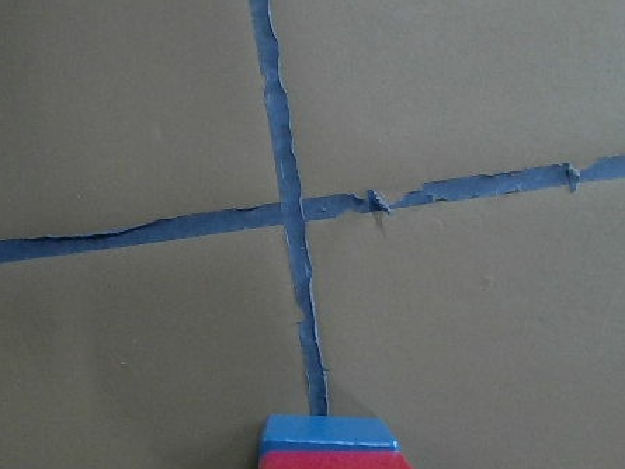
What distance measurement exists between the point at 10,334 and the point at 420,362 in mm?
175

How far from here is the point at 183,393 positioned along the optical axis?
0.903ft

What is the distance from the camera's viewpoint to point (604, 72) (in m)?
0.301

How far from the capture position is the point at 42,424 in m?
0.271

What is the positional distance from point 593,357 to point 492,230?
2.78 inches

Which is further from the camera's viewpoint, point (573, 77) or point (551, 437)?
point (573, 77)

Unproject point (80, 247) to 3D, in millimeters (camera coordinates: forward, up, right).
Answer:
(281, -6, -100)

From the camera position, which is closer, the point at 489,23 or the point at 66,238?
the point at 66,238

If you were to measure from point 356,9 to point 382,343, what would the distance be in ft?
0.494

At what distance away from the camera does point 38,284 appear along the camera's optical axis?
0.914 ft

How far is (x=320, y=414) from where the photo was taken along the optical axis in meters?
0.276

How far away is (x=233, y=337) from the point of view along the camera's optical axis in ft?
0.916

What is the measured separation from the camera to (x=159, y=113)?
290mm

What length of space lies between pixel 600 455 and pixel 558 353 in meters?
0.047

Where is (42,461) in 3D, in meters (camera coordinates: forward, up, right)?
(0.270, -0.095, -0.113)

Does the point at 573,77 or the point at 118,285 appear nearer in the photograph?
the point at 118,285

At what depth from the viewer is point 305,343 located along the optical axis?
11.02 inches

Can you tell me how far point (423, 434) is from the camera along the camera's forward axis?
0.277 meters

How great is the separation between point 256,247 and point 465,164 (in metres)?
0.100

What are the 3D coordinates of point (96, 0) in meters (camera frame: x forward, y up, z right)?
(0.295, 0.104, -0.096)

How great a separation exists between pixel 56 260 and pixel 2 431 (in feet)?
0.246
